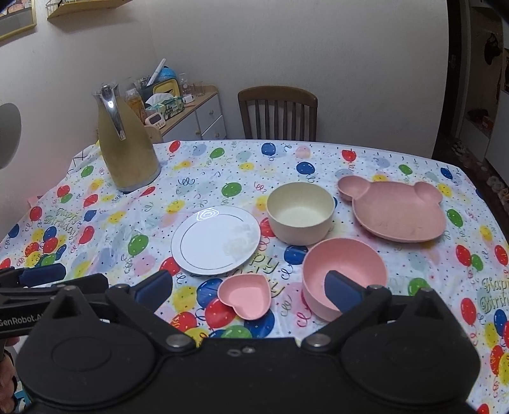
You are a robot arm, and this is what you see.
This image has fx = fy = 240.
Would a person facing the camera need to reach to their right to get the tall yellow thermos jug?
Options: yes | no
yes

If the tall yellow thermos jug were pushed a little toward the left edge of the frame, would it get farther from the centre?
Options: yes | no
yes

